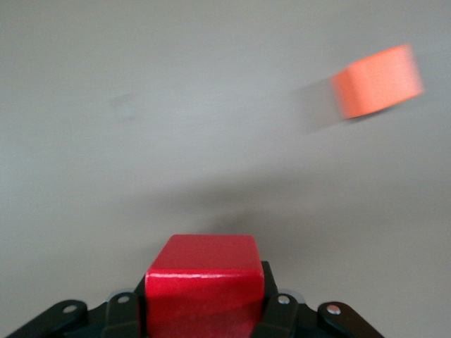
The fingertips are 6 in off the table.
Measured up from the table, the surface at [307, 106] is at 0 in.
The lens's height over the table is 12 in.
